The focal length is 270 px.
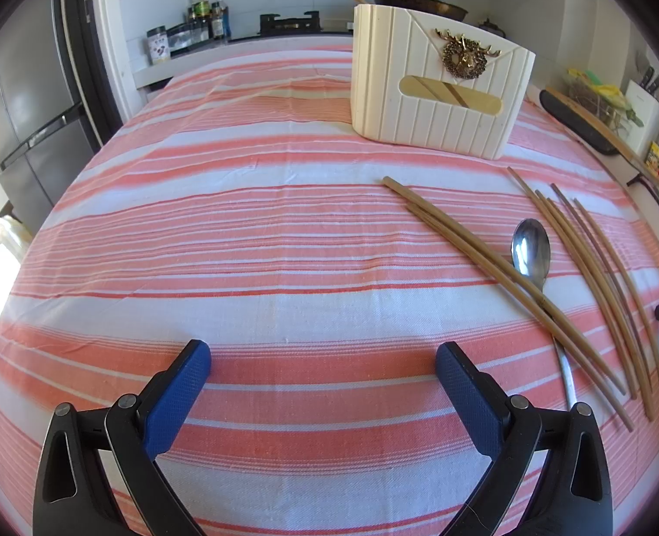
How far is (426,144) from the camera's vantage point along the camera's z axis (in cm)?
21.1

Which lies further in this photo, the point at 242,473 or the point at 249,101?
the point at 249,101

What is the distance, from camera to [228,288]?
126 millimetres

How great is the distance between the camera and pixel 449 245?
0.147 m

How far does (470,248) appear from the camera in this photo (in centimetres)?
14.1

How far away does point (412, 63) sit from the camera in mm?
153

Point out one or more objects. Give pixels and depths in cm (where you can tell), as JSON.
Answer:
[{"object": "cream utensil holder", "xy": [437, 81], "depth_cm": 16.2}, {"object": "fridge", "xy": [24, 103]}, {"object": "metal spoon", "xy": [531, 253], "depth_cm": 12.7}, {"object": "striped cloth", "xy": [237, 242], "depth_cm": 14.4}]

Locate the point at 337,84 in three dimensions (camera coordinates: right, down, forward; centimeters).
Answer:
(1.4, -25.6, 31.3)

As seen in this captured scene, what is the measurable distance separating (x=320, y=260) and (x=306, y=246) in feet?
0.038

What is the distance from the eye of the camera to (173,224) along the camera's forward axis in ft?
0.501

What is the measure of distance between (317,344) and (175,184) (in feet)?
0.539

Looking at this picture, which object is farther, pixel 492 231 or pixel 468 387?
pixel 492 231

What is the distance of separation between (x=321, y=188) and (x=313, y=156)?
0.138 ft

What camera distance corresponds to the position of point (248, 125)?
0.751ft

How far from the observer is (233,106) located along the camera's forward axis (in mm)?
266

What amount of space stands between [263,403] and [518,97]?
0.287 meters

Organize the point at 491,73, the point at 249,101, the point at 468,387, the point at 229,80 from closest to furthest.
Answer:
1. the point at 468,387
2. the point at 491,73
3. the point at 249,101
4. the point at 229,80

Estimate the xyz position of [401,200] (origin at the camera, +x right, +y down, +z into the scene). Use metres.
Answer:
(0.047, -0.044, 0.168)
